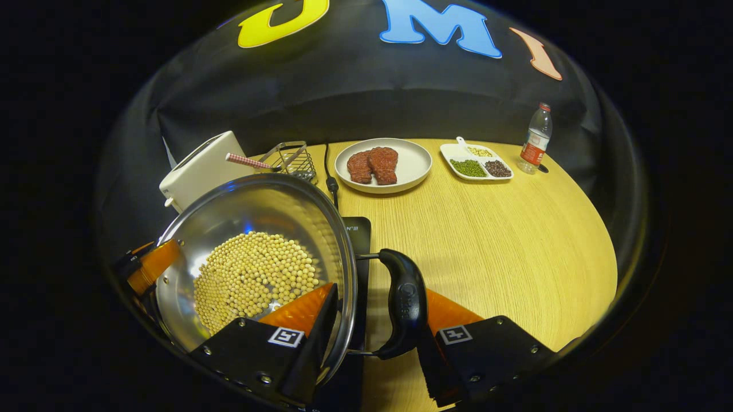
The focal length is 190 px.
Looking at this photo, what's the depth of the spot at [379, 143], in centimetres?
41.7
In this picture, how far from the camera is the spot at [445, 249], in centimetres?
22.9
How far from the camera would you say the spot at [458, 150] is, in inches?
15.1
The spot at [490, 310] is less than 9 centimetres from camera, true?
no
